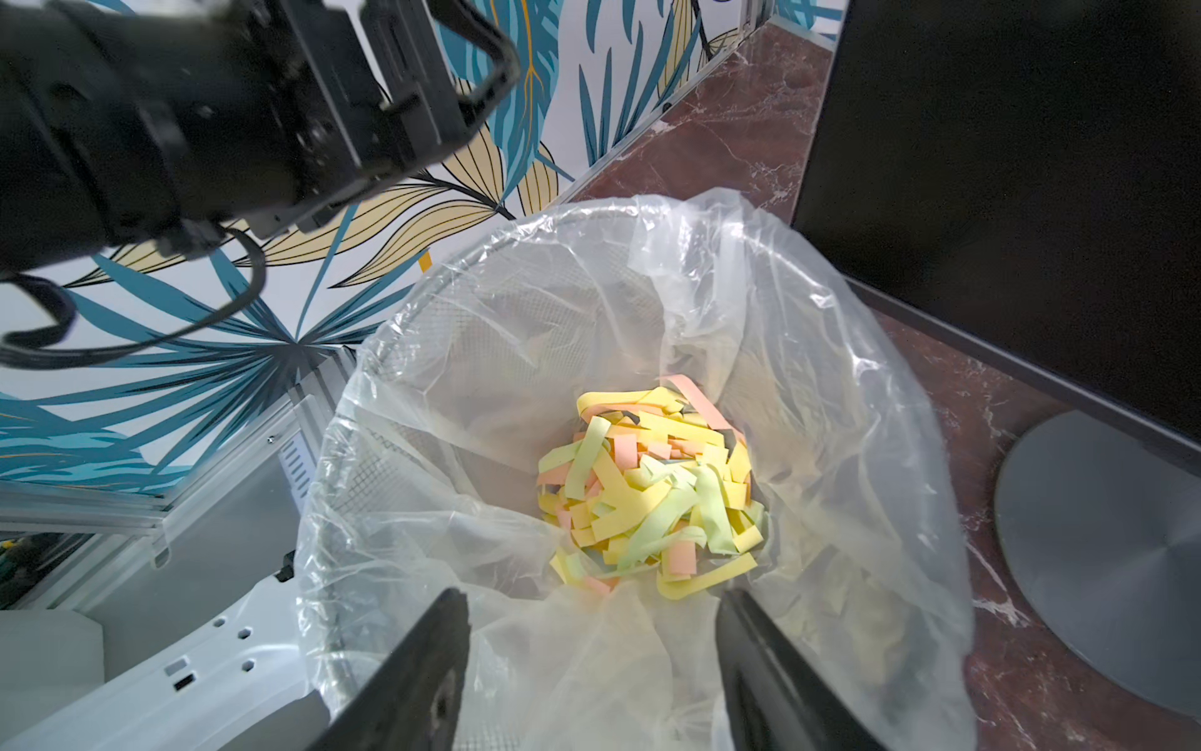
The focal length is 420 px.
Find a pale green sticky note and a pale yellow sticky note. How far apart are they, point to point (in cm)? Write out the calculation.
Pale green sticky note: at (598, 426), depth ≈ 36.6 cm
Pale yellow sticky note: at (673, 590), depth ≈ 29.0 cm
Offset across the image ≈ 10.8 cm
Depth offset = 36.6 - 29.0 = 7.6 cm
Straight-line distance = √(offset across the image² + depth offset²) = √(10.8² + 7.6²) = 13.2 cm
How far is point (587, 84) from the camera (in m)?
0.530
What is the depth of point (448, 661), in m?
0.083
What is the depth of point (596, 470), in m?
0.366
